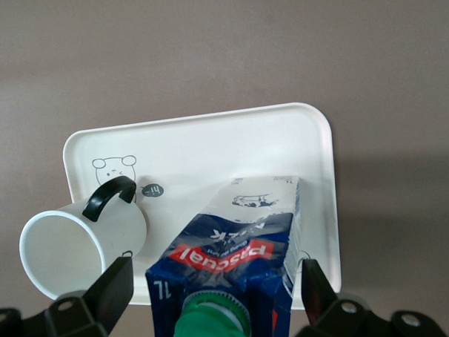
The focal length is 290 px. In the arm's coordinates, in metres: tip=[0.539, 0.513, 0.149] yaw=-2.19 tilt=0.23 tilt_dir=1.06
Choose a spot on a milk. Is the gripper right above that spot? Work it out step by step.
Milk: at (237, 256)
Spot straight below the gripper: (220, 266)
Gap right in the image ≈ 0.014 m
Gap up in the image ≈ 0.015 m
Image right, in the arm's axes = (cos(yaw), sin(yaw)) = (cos(-2.19), sin(-2.19)) = (-0.580, -0.814)
Image up, in the arm's axes = (-sin(yaw), cos(yaw)) = (0.814, -0.580)
Move = gap right × image right + gap up × image up = 0.014 × (-0.580, -0.814) + 0.015 × (0.814, -0.580) = (0.004, -0.020) m
New position = tip + move = (0.539, 0.513) + (0.004, -0.020) = (0.543, 0.493) m
Distance to move = √(0.004² + (-0.020)²) = 0.02040 m
Lined up (within 0.02 m)? 0.02040 ≥ 0.02, so no
